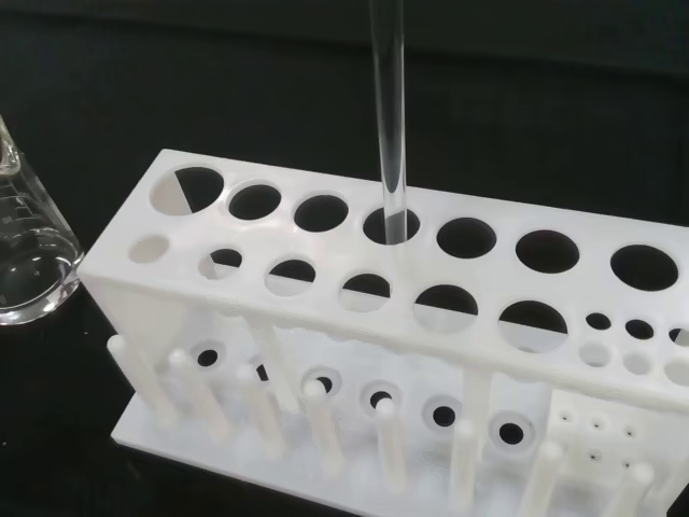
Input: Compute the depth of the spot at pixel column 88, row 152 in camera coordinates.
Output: Roughly 43.4 cm.
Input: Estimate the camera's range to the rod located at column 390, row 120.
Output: 19.0 cm.
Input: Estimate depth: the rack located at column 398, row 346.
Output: About 22.0 cm.
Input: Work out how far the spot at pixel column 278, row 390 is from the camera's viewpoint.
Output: 27.0 cm, roughly.
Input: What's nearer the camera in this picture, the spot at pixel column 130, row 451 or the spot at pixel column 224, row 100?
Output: Should be the spot at pixel column 130, row 451.
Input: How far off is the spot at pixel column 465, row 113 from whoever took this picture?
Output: Close to 41.9 cm.
